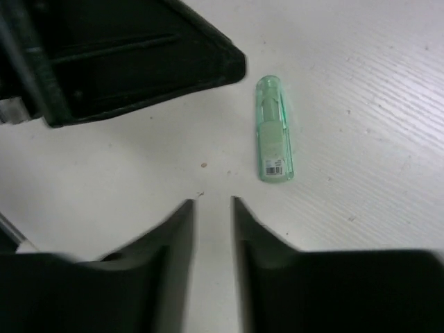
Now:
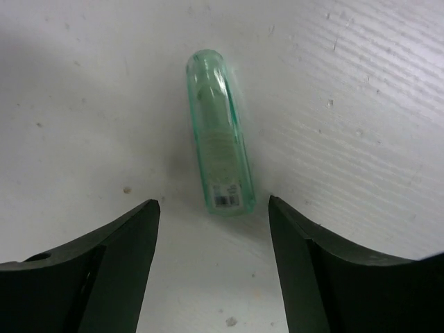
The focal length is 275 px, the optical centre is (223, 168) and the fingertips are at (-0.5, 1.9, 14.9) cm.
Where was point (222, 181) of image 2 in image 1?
[272, 156]
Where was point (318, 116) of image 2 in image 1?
[340, 120]
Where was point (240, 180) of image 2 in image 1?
[284, 157]
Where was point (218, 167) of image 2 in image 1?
[270, 147]
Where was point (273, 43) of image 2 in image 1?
[313, 73]
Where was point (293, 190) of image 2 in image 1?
[320, 169]
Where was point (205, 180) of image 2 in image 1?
[261, 157]
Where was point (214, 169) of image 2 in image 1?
[268, 149]
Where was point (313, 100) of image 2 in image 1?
[337, 110]
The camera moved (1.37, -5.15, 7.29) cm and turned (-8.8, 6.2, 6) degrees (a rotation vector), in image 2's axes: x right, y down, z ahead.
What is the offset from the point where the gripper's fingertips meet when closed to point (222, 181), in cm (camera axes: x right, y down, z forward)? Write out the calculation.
In image 1: (272, 156)
Lens distortion: small
Corrected for the turn = (272, 156) rotated by (8.8, -6.2, -6) degrees = (239, 110)
Parallax in y = 110 - 181 = -71 px
Pixels from centre = 110 - 168 = -58 px
Depth = (focal length × move down - pixels from centre × move ahead) / parallax = (275 × (-5.15) - (-58) × 7.29) / (-71) = (-1416.25 - (-422.82)) / (-71) = -993.43 / (-71) = 14.0 cm
Right of the camera = (x - centre x) × depth / focal length = (222 - 223) × 14.0 / 275 = -0.1 cm
Down from the camera = (y - centre y) × depth / focal length = (181 - 168) × 14.0 / 275 = 0.7 cm
From the fingertips = (right, down, depth) - fingertips = (-0.1, 0.7, 14.0) - (-0.5, 1.9, 14.9) = (0.4, -1.2, -0.9) cm
Between the fingers? maybe
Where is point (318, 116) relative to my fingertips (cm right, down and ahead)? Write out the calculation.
In image 1: (340, 120)
Lens distortion: small
Corrected for the turn = (340, 120) rotated by (8.8, -6.2, -6) degrees = (303, 67)
Parallax in y = 67 - 116 = -49 px
Pixels from centre = 67 - 168 = -101 px
Depth = (focal length × move down - pixels from centre × move ahead) / parallax = (275 × (-5.15) - (-101) × 7.29) / (-49) = (-1416.25 - (-736.29)) / (-49) = -679.96 / (-49) = 13.9 cm
Right of the camera = (x - centre x) × depth / focal length = (318 - 223) × 13.9 / 275 = 4.8 cm
Down from the camera = (y - centre y) × depth / focal length = (116 - 168) × 13.9 / 275 = -2.6 cm
From the fingertips = (right, down, depth) - fingertips = (4.8, -2.6, 13.9) - (-0.5, 1.9, 14.9) = (5.3, -4.5, -1.0) cm
Between the fingers? no
